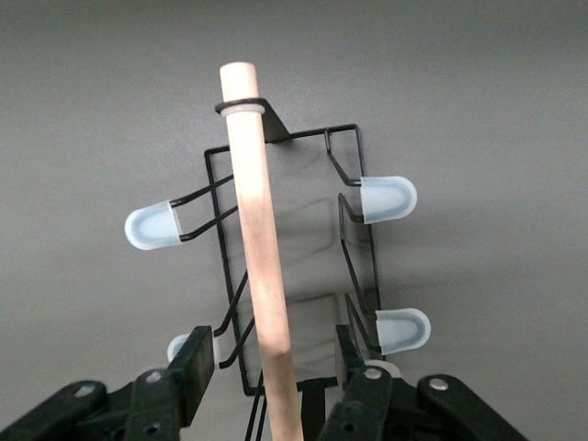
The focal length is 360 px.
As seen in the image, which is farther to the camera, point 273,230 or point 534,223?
point 534,223

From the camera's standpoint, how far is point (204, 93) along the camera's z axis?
0.979ft

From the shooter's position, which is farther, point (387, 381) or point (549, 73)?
point (549, 73)

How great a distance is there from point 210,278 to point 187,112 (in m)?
0.145

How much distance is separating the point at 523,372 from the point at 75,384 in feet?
1.155

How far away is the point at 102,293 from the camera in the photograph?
1.058ft

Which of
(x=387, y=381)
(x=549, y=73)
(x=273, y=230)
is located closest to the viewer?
(x=387, y=381)

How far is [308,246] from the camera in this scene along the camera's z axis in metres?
0.310

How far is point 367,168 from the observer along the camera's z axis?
0.987ft

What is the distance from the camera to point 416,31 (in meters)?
0.287

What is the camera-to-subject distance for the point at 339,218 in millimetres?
307

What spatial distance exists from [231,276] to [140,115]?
15.9 cm

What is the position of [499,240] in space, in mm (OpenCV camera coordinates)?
(174, 14, 304)

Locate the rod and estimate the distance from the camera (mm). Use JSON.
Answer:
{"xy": [262, 265], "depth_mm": 131}

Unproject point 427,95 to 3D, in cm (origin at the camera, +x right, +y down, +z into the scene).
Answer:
(10.8, -10.7, 29.2)

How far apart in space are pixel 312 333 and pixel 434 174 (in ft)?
0.573

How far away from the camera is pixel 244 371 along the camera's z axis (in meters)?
0.323

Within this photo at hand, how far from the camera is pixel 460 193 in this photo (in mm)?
300

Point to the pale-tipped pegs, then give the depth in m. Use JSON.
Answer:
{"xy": [385, 198], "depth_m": 0.154}
